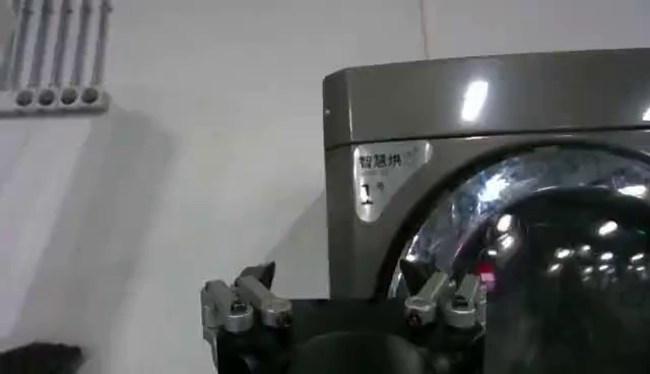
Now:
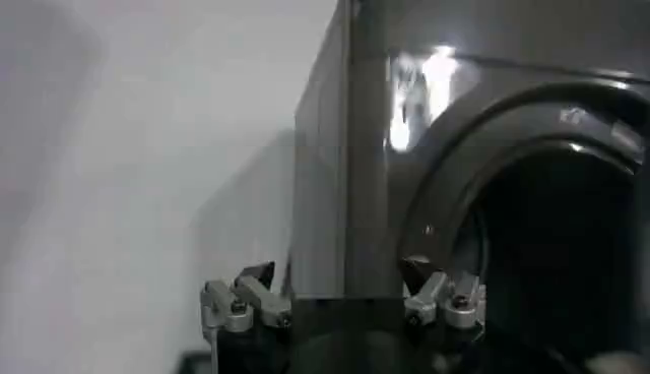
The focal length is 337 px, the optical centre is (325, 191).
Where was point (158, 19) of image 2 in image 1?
[214, 115]
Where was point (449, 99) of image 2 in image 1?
[407, 172]
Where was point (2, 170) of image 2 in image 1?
[113, 245]
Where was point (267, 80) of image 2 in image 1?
[300, 150]
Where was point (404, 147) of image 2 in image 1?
[370, 217]
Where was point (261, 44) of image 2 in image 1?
[294, 120]
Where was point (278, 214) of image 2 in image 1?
[317, 266]
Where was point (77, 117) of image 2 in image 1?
[160, 199]
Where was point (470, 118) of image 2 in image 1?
[427, 185]
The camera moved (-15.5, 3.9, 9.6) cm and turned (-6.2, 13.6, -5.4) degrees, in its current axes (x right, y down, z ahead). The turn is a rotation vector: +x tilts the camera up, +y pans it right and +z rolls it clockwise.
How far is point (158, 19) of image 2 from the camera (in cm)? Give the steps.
Match in image 1: (214, 115)
Lens distortion: small
Without the rotation = (214, 115) rotated by (6.2, -13.6, 5.4) degrees = (121, 48)
Parallax in x = 121 - 158 = -37 px
Pixels from centre = 121 - 325 = -204 px
Depth = (focal length * move right - pixels from centre * move ahead) / parallax = (337 * (-15.5) - (-204) * 9.6) / (-37) = (-5223.5 - (-1958.4)) / (-37) = -3265.1 / (-37) = 88.2 cm
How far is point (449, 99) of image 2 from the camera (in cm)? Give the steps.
Match in image 1: (407, 172)
Lens distortion: small
Without the rotation = (407, 172) rotated by (6.2, -13.6, 5.4) degrees = (329, 140)
Parallax in x = 329 - 449 = -120 px
Pixels from centre = 329 - 325 = 4 px
Depth = (focal length * move right - pixels from centre * move ahead) / parallax = (337 * (-15.5) - 4 * 9.6) / (-120) = (-5223.5 - 38.4) / (-120) = -5261.9 / (-120) = 43.8 cm
